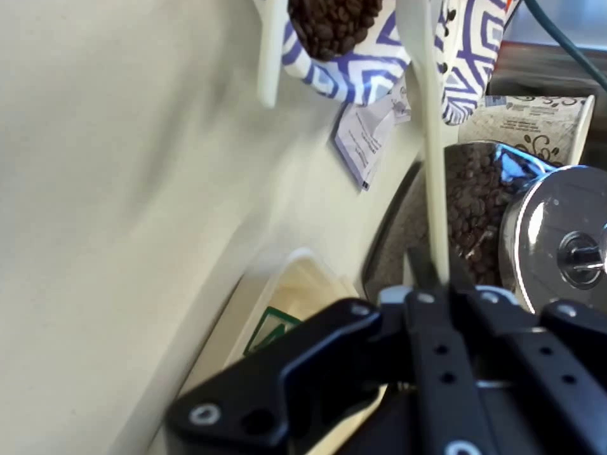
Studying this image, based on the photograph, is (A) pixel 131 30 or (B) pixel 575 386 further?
(A) pixel 131 30

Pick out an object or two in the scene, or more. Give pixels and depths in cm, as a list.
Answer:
- receiving plate [478, 47]: 38.9 cm
- bean jar [486, 215]: 30.9 cm
- bean plate [373, 78]: 23.3 cm

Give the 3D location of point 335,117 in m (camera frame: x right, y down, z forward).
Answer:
(0.019, -0.065, 0.275)

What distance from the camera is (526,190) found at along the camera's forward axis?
296 mm

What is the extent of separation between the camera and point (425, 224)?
1.090 feet

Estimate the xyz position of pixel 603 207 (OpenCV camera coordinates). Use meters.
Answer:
(0.206, -0.014, 0.304)

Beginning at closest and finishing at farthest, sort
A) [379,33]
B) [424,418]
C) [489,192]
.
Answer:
[424,418] → [379,33] → [489,192]

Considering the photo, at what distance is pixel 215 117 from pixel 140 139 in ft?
0.122

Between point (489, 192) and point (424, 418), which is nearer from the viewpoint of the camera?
point (424, 418)

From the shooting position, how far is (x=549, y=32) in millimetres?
421

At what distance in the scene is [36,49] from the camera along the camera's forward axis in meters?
0.141

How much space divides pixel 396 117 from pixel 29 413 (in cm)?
26.2

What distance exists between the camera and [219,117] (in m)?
0.203

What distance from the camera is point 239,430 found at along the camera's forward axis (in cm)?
8.5

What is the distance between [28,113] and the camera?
144 millimetres

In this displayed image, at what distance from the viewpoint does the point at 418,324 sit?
109 millimetres

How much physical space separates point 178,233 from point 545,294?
0.736 ft
